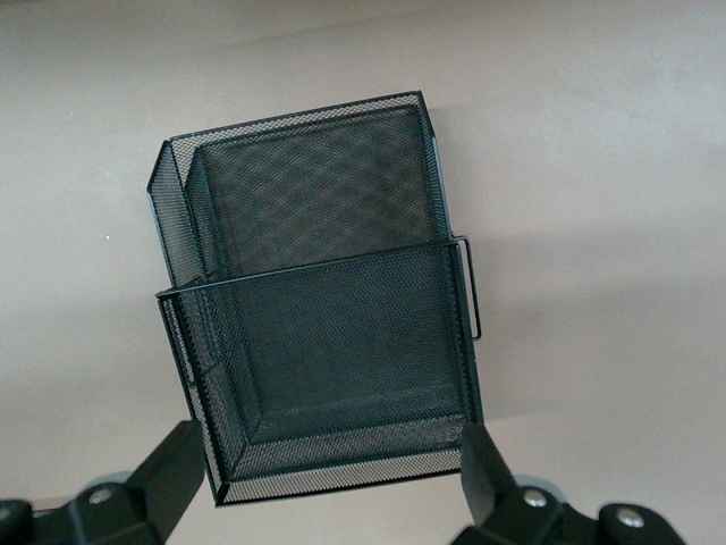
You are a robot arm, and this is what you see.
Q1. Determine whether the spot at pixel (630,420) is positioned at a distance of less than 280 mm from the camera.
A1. nope

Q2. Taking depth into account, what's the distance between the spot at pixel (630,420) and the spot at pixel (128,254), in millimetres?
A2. 624 mm

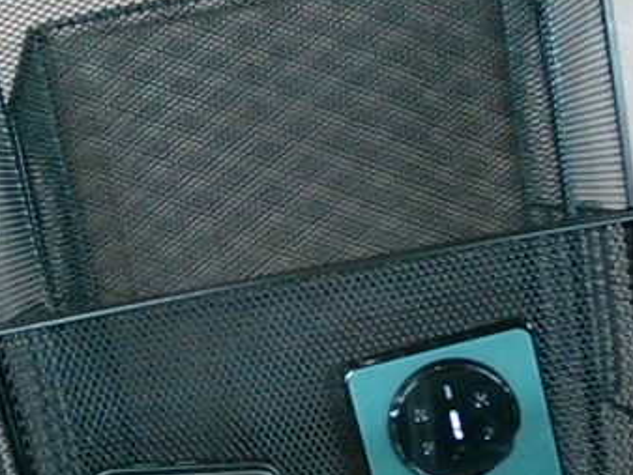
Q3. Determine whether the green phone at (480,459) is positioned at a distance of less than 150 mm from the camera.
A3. nope

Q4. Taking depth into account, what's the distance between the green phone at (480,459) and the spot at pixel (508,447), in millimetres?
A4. 11 mm

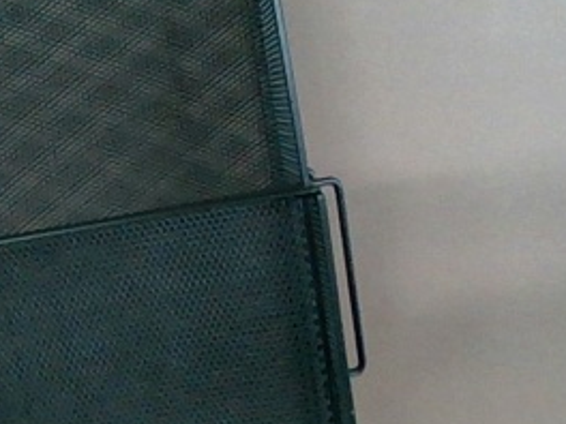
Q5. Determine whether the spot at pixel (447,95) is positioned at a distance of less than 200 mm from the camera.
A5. nope

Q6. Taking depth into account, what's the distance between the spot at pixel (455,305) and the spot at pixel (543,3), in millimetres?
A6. 181 mm

